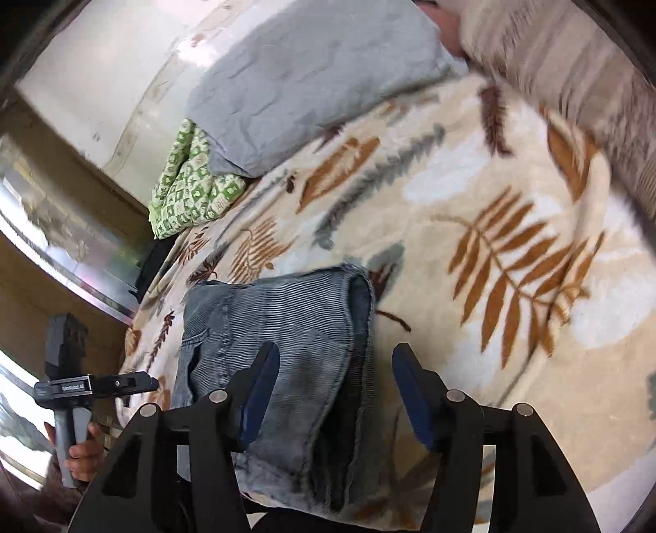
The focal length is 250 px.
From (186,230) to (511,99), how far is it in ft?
2.915

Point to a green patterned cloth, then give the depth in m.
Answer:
[188, 188], 0.580 m

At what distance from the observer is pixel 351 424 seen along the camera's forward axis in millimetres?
134

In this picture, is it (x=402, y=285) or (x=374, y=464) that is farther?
(x=402, y=285)

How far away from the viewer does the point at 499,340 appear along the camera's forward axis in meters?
0.135

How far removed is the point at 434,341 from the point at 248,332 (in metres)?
0.135

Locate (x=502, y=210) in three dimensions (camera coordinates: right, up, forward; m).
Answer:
(0.145, 0.060, 0.174)

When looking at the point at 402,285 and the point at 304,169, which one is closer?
the point at 402,285

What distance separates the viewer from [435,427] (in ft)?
0.215

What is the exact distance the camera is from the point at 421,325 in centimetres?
17.5

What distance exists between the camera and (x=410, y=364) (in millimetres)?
96

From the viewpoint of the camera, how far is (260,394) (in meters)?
0.088

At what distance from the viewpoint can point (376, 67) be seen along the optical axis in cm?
35.8

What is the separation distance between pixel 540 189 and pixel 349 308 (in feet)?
0.642

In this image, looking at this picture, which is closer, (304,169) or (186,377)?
(186,377)

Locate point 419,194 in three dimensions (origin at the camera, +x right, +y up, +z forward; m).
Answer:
(0.093, 0.093, 0.249)

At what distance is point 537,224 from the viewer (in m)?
0.147

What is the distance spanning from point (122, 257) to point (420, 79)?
1.306 m
